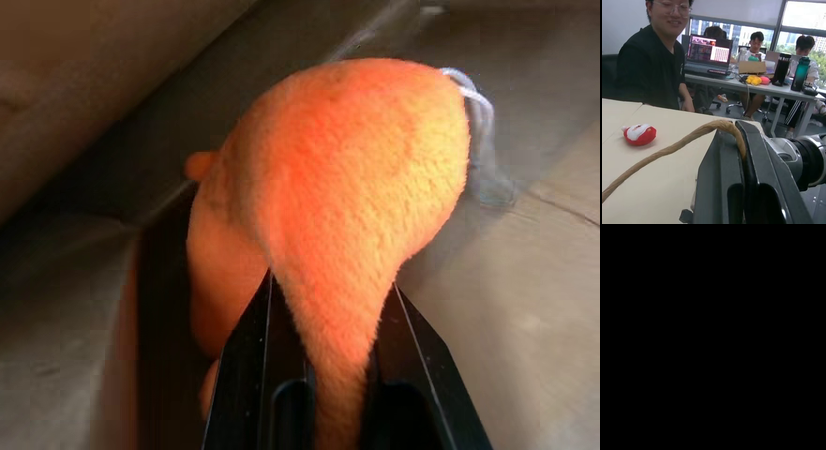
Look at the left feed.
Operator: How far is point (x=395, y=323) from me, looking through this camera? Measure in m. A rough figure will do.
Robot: Approximately 0.07 metres
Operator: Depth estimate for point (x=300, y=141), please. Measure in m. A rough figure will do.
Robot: Approximately 0.07 metres
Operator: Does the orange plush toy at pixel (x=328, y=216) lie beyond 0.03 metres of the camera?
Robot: Yes
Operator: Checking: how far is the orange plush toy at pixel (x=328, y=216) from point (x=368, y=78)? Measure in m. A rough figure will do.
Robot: Approximately 0.03 metres
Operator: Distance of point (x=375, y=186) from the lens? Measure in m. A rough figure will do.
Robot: Approximately 0.06 metres
